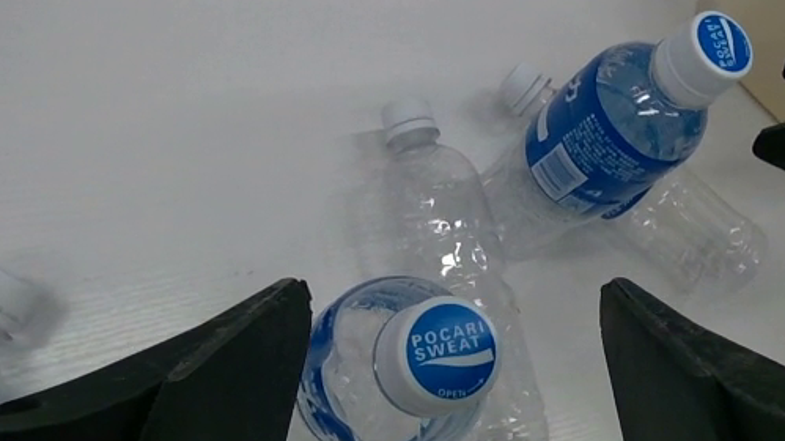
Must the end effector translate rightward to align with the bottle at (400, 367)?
no
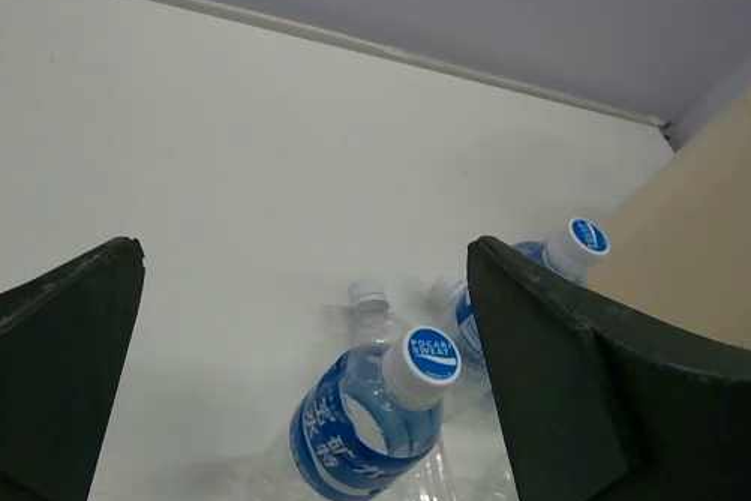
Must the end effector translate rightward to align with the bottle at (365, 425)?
yes
